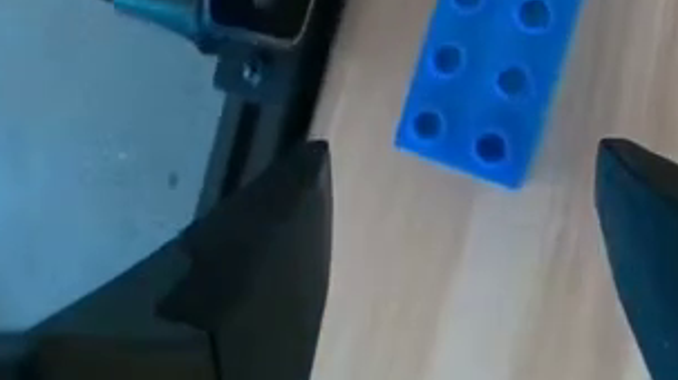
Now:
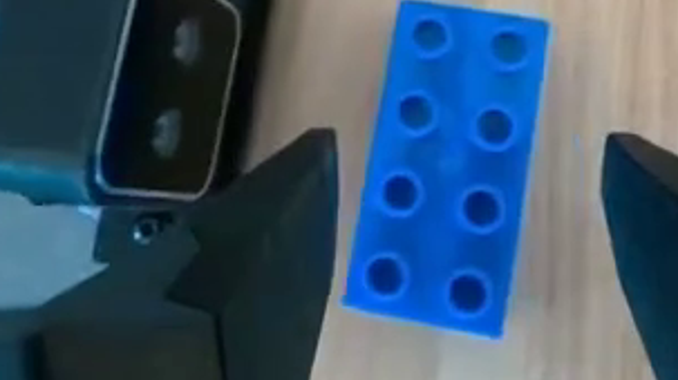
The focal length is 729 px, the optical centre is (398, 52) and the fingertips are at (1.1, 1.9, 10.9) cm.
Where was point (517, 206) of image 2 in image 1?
[548, 85]
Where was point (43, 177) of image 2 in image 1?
[167, 14]
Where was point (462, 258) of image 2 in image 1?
[491, 119]
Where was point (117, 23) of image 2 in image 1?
out of view
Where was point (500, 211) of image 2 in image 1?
[529, 85]
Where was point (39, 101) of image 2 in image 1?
out of view
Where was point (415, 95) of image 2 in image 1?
out of view
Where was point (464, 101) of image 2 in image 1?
out of view
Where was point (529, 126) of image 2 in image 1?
[567, 17]
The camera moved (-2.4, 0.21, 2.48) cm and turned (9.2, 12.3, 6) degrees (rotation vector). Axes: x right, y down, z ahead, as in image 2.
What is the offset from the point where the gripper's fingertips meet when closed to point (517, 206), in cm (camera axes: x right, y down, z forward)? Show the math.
In image 1: (548, 85)
Lens distortion: small
With the camera's turn undone = (548, 85) rotated by (-9.2, -12.3, -6) degrees = (399, 195)
Disparity in x = 399 - 517 = -118 px
Pixels from centre = 399 - 398 = 1 px
Depth = (focal length * move right - pixels from centre * move ahead) / disparity = (729 * (-2.4) - 1 * 2.48) / (-118) = (-1749.6 - 2.48) / (-118) = -1752.08 / (-118) = 14.8 cm
Right of the camera = (x - centre x) * depth / focal length = (517 - 398) * 14.8 / 729 = 2.4 cm
Down from the camera = (y - centre y) * depth / focal length = (206 - 52) * 14.8 / 729 = 3.1 cm
Offset = (right, down, depth) - fingertips = (2.4, 3.1, 14.8) - (1.1, 1.9, 10.9) = (1.3, 1.2, 3.9) cm
Between the fingers? no
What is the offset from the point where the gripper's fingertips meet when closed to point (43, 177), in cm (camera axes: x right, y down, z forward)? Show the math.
In image 1: (167, 14)
Lens distortion: small
With the camera's turn undone = (167, 14) rotated by (-9.2, -12.3, -6) degrees = (-20, 170)
Disparity in x = -20 - 43 = -63 px
Pixels from centre = -20 - 398 = -418 px
Depth = (focal length * move right - pixels from centre * move ahead) / disparity = (729 * (-2.4) - (-418) * 2.48) / (-63) = (-1749.6 - (-1036.64)) / (-63) = -712.96 / (-63) = 11.3 cm
Right of the camera = (x - centre x) * depth / focal length = (43 - 398) * 11.3 / 729 = -5.5 cm
Down from the camera = (y - centre y) * depth / focal length = (177 - 52) * 11.3 / 729 = 1.9 cm
Offset = (right, down, depth) - fingertips = (-5.5, 1.9, 11.3) - (1.1, 1.9, 10.9) = (-6.6, 0.0, 0.4) cm
Between the fingers? no
